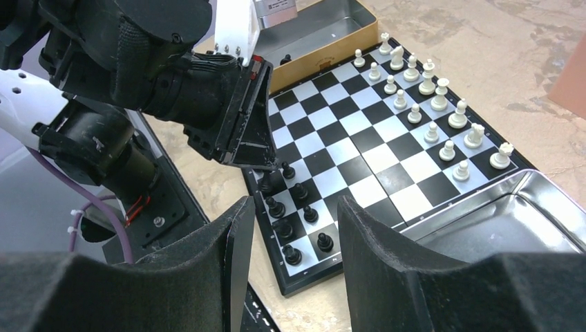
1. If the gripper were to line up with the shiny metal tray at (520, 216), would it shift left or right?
right
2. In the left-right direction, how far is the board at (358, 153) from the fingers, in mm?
73 to the right
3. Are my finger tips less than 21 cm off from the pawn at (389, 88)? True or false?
false
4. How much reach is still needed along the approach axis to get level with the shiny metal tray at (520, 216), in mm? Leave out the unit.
64
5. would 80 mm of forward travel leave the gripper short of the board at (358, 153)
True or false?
true
